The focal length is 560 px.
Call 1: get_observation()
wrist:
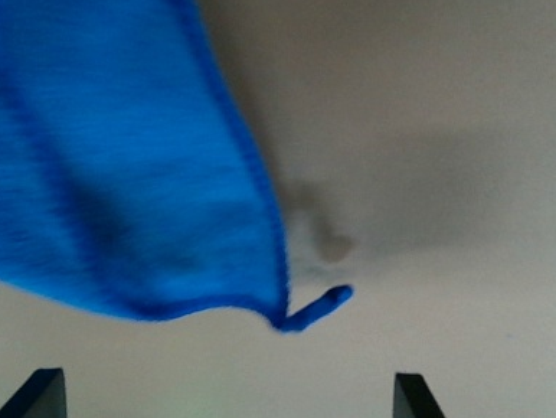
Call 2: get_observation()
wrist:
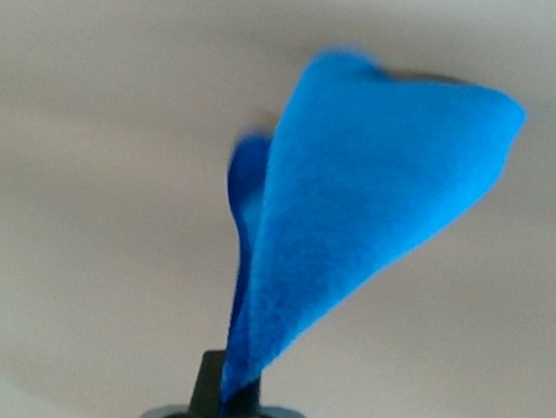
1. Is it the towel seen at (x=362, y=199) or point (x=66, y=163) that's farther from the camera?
point (x=66, y=163)
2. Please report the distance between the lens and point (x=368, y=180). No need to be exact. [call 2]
about 192 mm
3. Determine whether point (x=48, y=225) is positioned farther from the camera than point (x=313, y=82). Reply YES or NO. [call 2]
YES
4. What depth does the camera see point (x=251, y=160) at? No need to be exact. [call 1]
about 156 mm
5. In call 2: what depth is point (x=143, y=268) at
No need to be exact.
about 421 mm
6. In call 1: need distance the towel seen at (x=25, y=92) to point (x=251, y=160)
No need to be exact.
about 61 mm
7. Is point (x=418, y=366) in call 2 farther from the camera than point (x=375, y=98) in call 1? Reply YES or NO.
YES
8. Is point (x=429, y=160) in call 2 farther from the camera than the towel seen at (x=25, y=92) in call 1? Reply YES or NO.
YES
